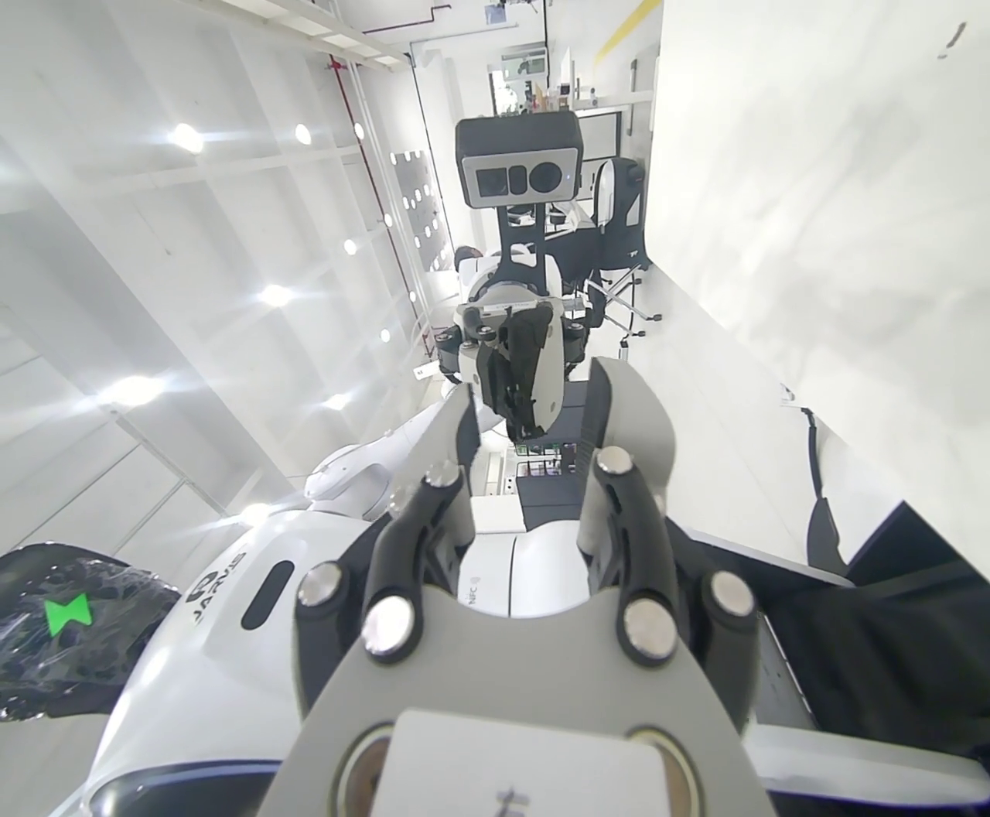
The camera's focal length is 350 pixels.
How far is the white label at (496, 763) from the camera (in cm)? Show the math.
Actual span ≈ 3.7 cm
Opposite edges: (386, 763), (661, 763)
Apparent span = 661 − 386 = 275 px
Distance = focal length × actual span / apparent span = 350 × 3.7 / 275 = 4.7 cm
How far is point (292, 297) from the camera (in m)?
4.77
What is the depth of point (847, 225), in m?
0.22
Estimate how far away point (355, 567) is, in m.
0.07
